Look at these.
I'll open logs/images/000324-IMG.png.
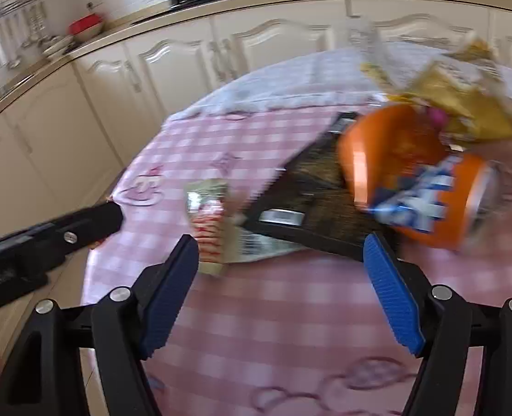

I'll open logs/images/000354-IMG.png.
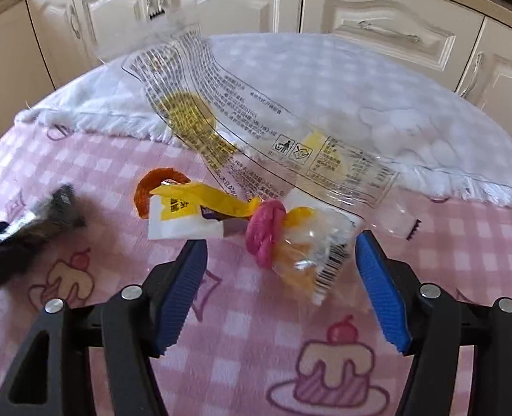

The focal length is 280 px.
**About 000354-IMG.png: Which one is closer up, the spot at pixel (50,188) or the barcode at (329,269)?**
barcode at (329,269)

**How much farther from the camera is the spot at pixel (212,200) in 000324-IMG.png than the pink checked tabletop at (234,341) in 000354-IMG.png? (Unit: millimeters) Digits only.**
84

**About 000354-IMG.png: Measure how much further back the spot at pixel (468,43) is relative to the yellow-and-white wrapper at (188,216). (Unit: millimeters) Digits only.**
285

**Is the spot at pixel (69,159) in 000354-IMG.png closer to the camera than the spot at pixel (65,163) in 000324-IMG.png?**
Yes.

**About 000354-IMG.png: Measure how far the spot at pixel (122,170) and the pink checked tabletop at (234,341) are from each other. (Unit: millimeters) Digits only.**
128

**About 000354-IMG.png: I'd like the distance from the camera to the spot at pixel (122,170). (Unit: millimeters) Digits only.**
177

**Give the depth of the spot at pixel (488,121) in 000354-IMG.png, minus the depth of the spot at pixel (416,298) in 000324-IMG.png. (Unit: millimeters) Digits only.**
128

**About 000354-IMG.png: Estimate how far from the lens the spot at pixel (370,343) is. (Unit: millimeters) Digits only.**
116

